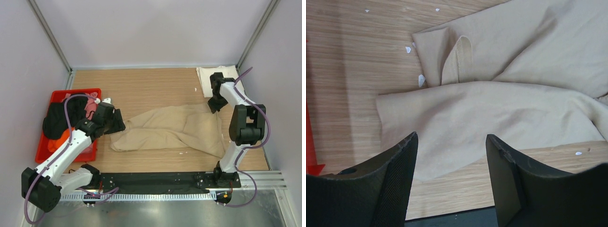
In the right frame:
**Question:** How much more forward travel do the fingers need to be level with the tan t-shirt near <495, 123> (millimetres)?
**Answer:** 94 mm in the pointing direction.

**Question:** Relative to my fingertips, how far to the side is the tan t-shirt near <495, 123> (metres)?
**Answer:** Maybe 0.063 m to the right.

